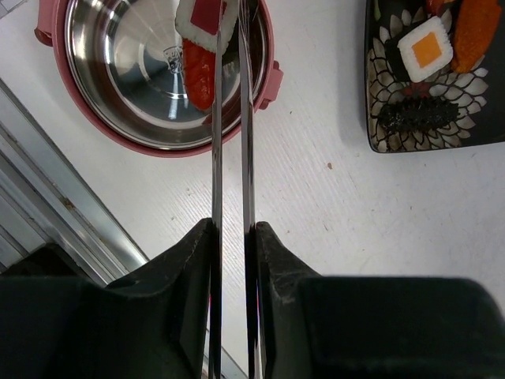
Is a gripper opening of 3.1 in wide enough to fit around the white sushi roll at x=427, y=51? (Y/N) Y
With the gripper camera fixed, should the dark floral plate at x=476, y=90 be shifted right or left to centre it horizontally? left
